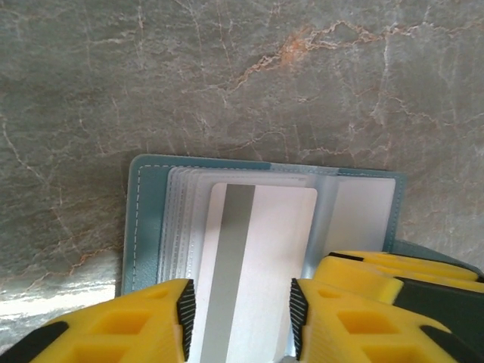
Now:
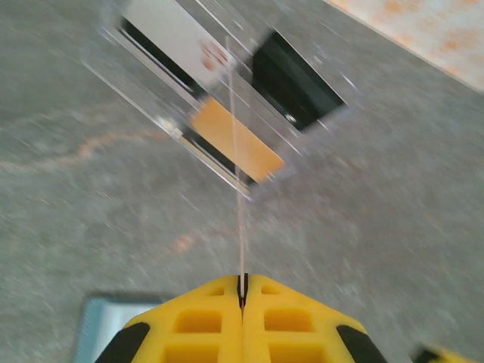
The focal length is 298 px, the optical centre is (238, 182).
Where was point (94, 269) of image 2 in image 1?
[124, 90]
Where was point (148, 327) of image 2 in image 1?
on the gripper
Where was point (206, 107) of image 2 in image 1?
out of view
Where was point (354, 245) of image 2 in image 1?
out of view
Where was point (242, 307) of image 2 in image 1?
on the gripper
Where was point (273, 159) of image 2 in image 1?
out of view
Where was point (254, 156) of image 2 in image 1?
out of view
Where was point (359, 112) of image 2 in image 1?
out of view
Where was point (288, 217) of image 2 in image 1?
[447, 23]
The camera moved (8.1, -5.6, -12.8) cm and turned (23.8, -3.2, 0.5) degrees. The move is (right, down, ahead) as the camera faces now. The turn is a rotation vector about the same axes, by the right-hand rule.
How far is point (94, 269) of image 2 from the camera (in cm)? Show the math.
In image 1: (124, 90)
Lens distortion: small
Corrected for the turn = (124, 90) rotated by (-23.8, 3.2, -0.5) degrees = (146, 218)
Parallax in x = 146 - 94 = 52 px
Pixels from centre = 146 - 238 = -92 px
Depth = (focal length · move right - pixels from centre · move ahead) / parallax = (298 · 8.1 - (-92) · (-12.8)) / 52 = (2413.8 - 1177.6) / 52 = 1236.2 / 52 = 23.8 cm
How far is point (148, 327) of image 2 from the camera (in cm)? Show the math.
In image 1: it moves with the camera, so can't triangulate
Estimated depth ≈ 6.2 cm
